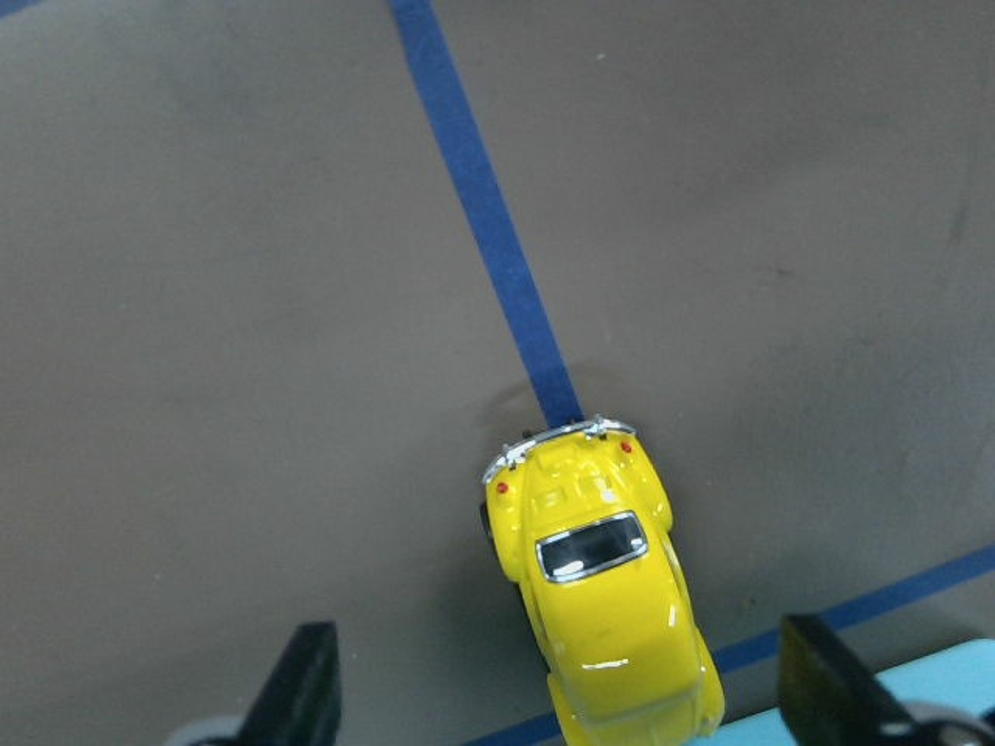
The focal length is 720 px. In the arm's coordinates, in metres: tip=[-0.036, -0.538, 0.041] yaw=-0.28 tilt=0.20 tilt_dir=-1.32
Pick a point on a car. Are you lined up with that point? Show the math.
Car: at (576, 512)
Going straight down, the gripper lands at: (545, 603)
Error right in the image ≈ 0.009 m
Error up in the image ≈ 0.019 m
Image right, in the arm's axes = (cos(yaw), sin(yaw)) = (cos(-0.28), sin(-0.28)) = (0.961, -0.276)
Image up, in the arm's axes = (-sin(yaw), cos(yaw)) = (0.276, 0.961)
Move = error right × image right + error up × image up = 0.009 × (0.961, -0.276) + 0.019 × (0.276, 0.961) = (0.014, 0.016) m
New position = tip + move = (-0.036, -0.538) + (0.014, 0.016) = (-0.022, -0.522) m
Length of the move = √(0.014² + 0.016²) = 0.021 m
Lined up (within 0.02 m)? 0.021 ≥ 0.02, so no
